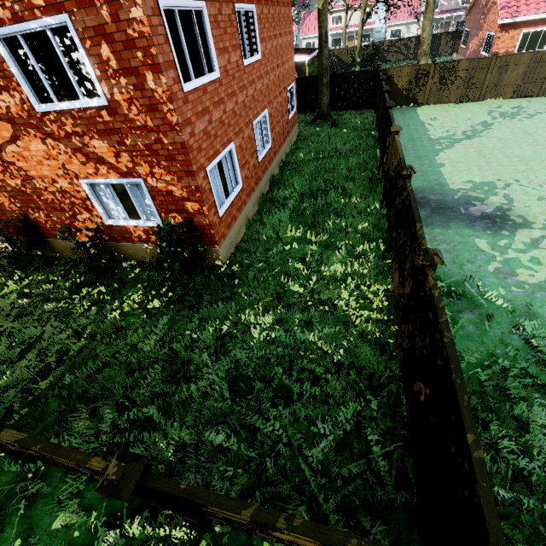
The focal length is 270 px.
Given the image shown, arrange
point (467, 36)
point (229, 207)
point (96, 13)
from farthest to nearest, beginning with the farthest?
point (467, 36) → point (229, 207) → point (96, 13)

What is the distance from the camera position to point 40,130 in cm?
657

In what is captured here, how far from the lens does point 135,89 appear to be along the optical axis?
17.8 ft

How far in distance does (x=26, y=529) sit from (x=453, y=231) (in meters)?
11.5

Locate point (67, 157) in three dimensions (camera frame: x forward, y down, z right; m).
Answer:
(6.93, -2.93, -5.21)

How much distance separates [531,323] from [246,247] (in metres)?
7.24

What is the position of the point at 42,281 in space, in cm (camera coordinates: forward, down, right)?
(897, 29, -758)

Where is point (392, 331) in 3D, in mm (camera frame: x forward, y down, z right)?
(5832, 1248, 2542)

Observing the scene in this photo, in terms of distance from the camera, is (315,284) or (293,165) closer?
(315,284)

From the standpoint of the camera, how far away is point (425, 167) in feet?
38.7

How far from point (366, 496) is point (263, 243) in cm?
662

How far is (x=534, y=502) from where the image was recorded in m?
3.62

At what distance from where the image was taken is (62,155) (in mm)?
6930

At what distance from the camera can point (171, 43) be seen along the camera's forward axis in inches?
205

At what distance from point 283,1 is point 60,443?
17.4 m

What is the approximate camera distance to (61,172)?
7.32 meters

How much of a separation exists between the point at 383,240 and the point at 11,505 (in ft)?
32.5

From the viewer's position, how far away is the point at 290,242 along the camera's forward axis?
29.0ft

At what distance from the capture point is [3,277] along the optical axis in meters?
9.16

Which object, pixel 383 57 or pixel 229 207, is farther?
pixel 383 57

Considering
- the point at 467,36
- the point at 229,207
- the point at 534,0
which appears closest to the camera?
the point at 229,207

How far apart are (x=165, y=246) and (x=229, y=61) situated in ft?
18.0

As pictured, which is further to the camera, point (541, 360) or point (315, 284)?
point (315, 284)
